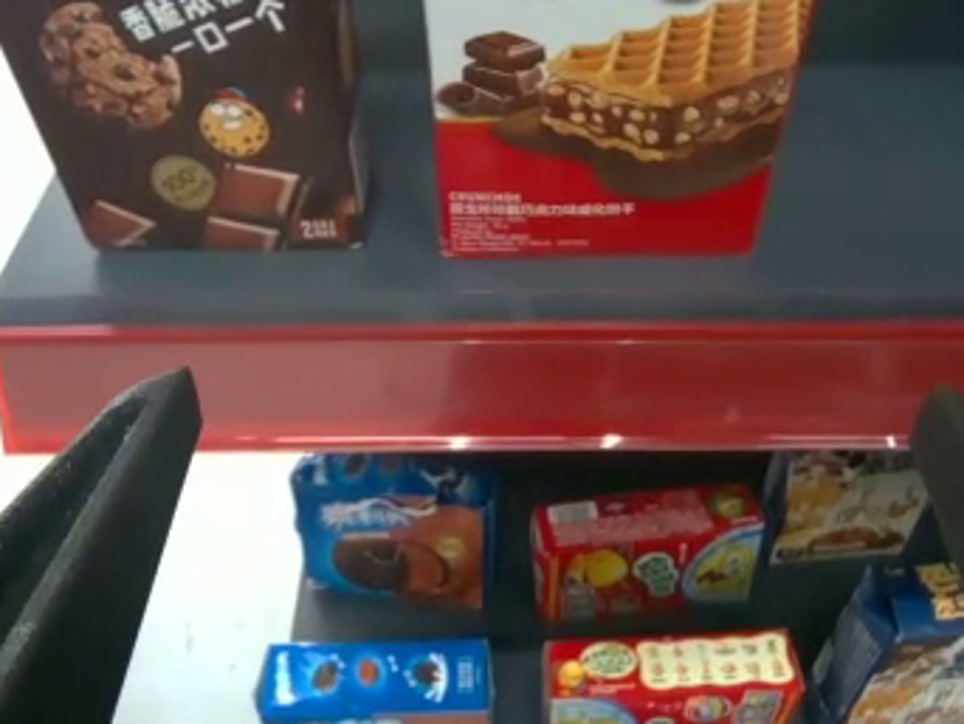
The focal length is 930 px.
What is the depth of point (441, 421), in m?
0.278
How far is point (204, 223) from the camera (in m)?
0.275
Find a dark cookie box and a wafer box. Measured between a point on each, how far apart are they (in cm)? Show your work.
Dark cookie box: pixel (178, 46), depth ≈ 23.0 cm
Wafer box: pixel (615, 52), depth ≈ 22.4 cm
Gap in the image plane ≈ 10.8 cm
Depth gap = 23.0 − 22.4 = 0.6 cm
Total distance = √(gap in the image plane² + depth gap²) = √(10.8² + 0.6²) = 10.8 cm
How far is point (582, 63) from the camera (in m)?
0.226
